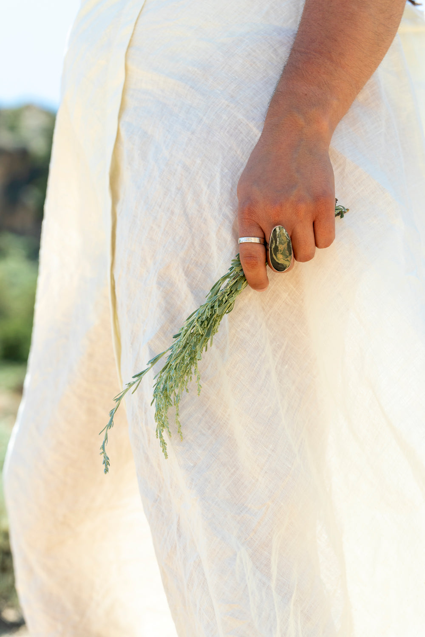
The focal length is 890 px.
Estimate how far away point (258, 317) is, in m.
0.70
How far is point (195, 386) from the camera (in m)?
0.71
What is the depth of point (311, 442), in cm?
69.1
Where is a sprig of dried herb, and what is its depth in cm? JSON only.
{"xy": [188, 353], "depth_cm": 68.8}
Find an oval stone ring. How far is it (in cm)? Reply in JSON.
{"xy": [279, 249], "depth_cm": 67.5}
